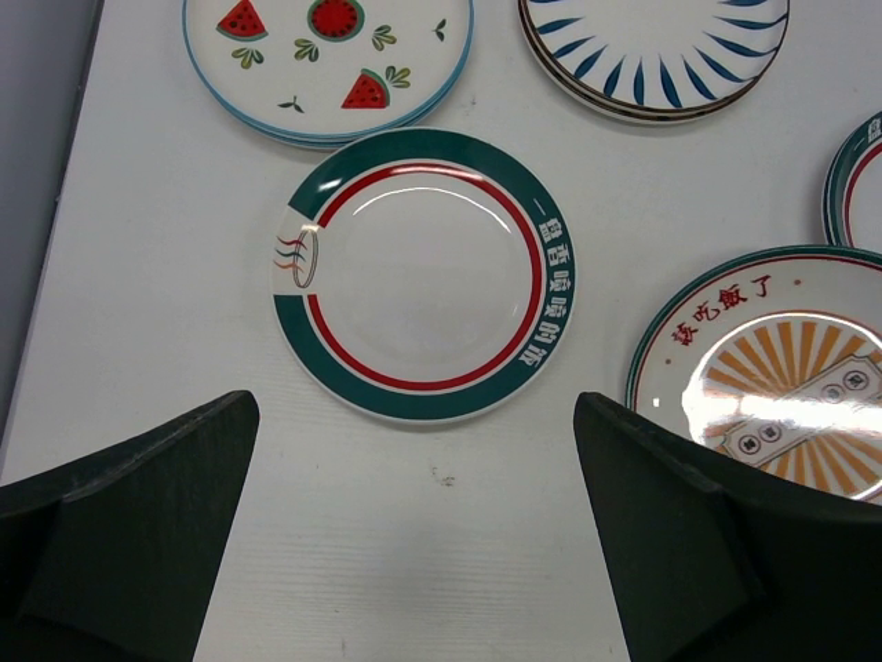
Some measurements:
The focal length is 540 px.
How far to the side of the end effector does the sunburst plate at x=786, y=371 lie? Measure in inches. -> Approximately 9.1 inches right.
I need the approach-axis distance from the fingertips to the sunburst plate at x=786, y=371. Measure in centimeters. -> About 12.2 centimeters along the axis.
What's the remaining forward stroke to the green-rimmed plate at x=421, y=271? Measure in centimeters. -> The green-rimmed plate at x=421, y=271: 19.0 centimeters.
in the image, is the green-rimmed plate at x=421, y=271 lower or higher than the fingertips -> In the image, the green-rimmed plate at x=421, y=271 appears higher than the fingertips.
